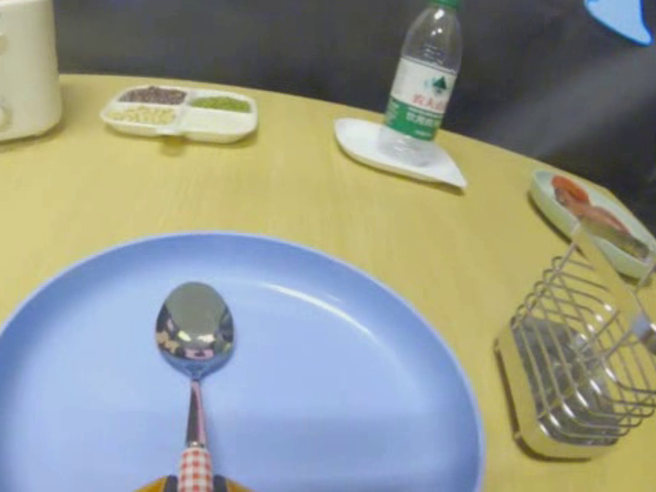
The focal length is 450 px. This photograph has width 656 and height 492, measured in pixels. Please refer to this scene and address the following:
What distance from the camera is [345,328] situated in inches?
8.67

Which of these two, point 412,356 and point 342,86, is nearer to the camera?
point 412,356

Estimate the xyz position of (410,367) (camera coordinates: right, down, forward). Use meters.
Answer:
(0.040, 0.062, 0.200)

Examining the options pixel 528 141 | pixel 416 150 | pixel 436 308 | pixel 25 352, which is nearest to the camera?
pixel 25 352

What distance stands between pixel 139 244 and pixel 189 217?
0.09 meters

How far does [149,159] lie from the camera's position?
1.185 ft

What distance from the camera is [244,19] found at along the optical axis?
637 millimetres

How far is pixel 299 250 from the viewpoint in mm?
236

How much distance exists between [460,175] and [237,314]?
0.38 meters

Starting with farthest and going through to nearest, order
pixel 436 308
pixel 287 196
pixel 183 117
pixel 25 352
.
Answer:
pixel 183 117 > pixel 287 196 > pixel 436 308 > pixel 25 352

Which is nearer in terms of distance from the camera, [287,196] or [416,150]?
[287,196]

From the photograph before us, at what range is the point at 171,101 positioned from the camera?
45.5cm

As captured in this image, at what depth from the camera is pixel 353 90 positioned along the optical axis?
2.358ft

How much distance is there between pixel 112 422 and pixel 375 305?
137 millimetres

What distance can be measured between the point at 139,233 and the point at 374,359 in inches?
6.56

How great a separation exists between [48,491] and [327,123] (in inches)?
21.28

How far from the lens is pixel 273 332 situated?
0.21 metres

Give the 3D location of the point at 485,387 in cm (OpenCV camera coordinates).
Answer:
(9.1, 8.3, 22.8)

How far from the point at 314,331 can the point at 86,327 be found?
109 mm

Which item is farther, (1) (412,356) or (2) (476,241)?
(2) (476,241)

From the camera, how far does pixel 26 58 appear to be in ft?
0.95

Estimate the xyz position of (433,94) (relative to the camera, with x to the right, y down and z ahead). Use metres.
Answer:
(0.121, -0.185, 0.453)

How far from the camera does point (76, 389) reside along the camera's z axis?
0.15 metres
